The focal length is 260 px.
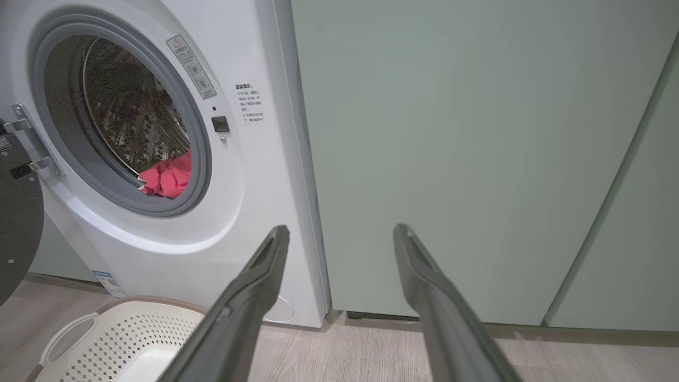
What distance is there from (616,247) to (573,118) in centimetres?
24.3

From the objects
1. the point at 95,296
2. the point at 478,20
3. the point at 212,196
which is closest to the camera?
the point at 478,20

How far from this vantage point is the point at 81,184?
0.522m

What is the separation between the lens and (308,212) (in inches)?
17.83

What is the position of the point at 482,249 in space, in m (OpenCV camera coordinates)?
(0.240, 0.059, 0.435)

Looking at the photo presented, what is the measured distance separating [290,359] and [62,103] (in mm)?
691

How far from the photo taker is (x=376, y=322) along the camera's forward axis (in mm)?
651

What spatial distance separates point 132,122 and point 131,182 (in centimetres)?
15.4

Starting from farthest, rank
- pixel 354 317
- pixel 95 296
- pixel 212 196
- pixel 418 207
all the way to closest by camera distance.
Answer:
pixel 95 296 > pixel 354 317 > pixel 212 196 > pixel 418 207

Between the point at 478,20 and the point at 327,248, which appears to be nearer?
the point at 478,20

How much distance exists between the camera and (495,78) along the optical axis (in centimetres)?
30.3

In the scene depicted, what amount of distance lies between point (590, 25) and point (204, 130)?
0.516 metres

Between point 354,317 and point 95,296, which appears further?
point 95,296

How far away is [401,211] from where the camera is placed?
1.375ft

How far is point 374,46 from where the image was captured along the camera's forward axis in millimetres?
305

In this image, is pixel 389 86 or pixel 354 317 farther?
pixel 354 317

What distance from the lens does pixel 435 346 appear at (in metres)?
0.067

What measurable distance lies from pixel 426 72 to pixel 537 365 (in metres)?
0.623

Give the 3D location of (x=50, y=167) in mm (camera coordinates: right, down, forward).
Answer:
(-594, -95, 499)

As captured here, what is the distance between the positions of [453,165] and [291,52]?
0.266 meters

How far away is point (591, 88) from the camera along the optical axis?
291 mm

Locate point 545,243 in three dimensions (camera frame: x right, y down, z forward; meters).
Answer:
(0.331, 0.048, 0.412)

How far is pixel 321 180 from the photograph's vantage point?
41.2 cm
